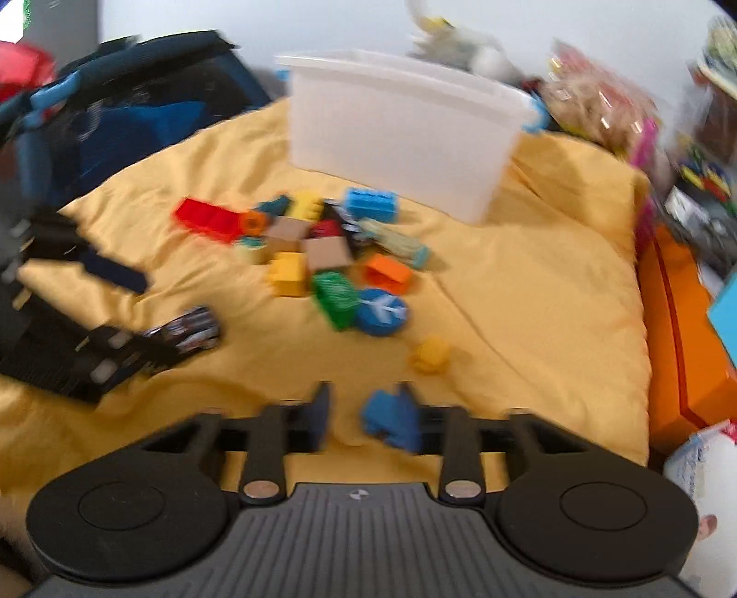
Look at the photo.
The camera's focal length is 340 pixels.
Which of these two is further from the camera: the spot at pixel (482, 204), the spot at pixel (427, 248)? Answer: Of the spot at pixel (482, 204) and the spot at pixel (427, 248), the one farther from the camera is the spot at pixel (482, 204).
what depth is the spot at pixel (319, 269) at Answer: The z-distance from the camera to the spot at pixel (319, 269) is 23.6 cm.
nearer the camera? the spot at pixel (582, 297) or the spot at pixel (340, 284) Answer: In the depth comparison of the spot at pixel (582, 297) and the spot at pixel (340, 284), the closer one is the spot at pixel (340, 284).
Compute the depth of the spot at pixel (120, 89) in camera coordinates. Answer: Along the camera's viewing axis, the spot at pixel (120, 89) is 37.2 cm out.
